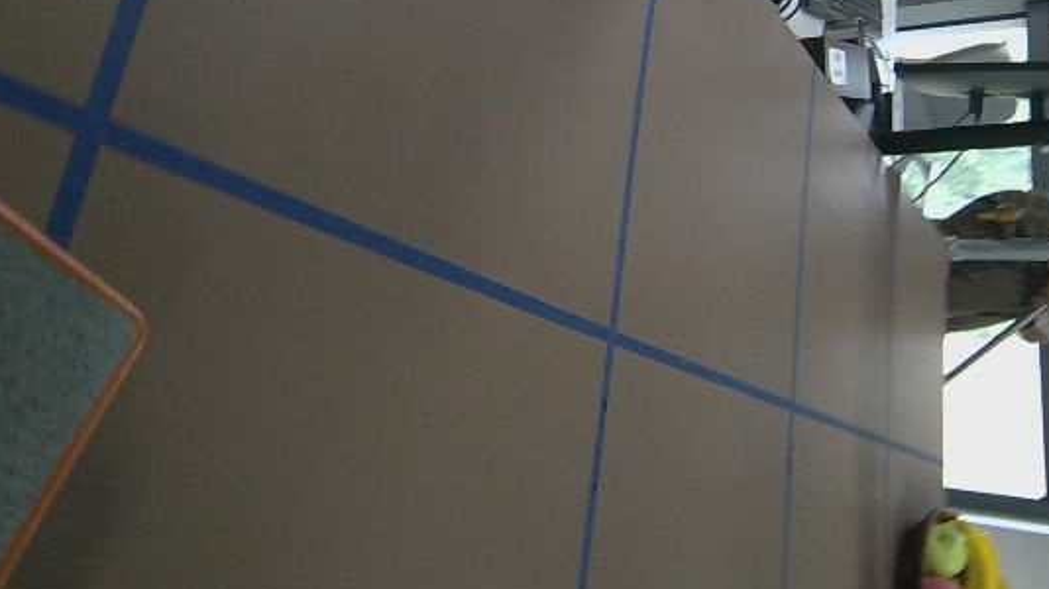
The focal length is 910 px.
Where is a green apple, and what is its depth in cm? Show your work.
Position in the image: (947, 542)
Opposite edges: (946, 523), (946, 576)
Apparent span = 576 − 523 = 53 px
Real span ≈ 7.0 cm
Depth = focal length × real span ÷ apparent span = 910 × 7.0 ÷ 53 = 120.2 cm
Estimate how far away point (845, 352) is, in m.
1.10
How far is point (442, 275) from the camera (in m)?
0.50
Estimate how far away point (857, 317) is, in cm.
114.9
